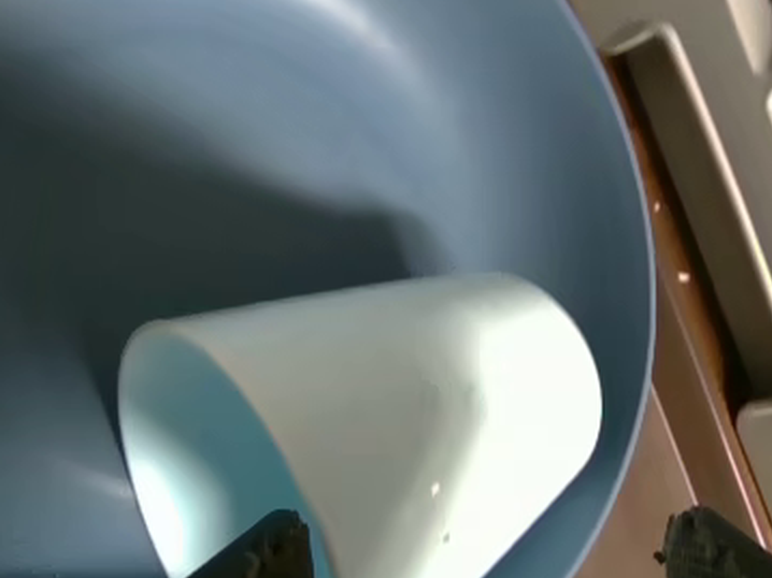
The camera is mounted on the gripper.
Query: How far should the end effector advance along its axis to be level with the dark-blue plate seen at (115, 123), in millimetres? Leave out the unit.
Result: 94
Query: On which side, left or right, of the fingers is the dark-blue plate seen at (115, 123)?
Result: left
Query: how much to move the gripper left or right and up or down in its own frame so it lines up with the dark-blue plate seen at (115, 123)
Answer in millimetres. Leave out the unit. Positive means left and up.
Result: 87, 37
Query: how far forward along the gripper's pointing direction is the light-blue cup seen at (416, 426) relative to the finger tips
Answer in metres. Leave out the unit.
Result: 0.024
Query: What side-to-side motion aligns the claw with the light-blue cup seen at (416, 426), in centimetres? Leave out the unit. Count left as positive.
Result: 1.1
